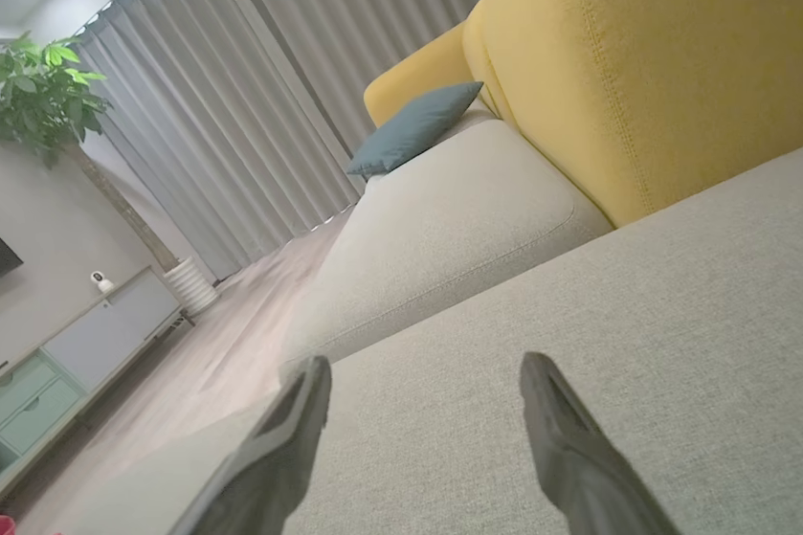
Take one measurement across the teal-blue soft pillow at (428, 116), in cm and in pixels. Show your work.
Real size ≈ 50.1 cm
Opposite edges: (361, 174), (467, 83)
Size in the image = √((467 − 361)² + (174 − 83)²) = 140 px
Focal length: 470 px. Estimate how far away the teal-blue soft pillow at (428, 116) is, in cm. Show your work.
Distance from the camera = focal length × real size / size in the image = 470 × 50.1 / 140 = 168.2 cm
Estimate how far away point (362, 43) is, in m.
3.333
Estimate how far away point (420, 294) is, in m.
0.669
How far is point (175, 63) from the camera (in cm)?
343.4
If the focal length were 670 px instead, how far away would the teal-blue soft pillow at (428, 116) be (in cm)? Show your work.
Distance from the camera = focal length × real size / size in the image = 670 × 50.1 / 140 = 239.8 cm
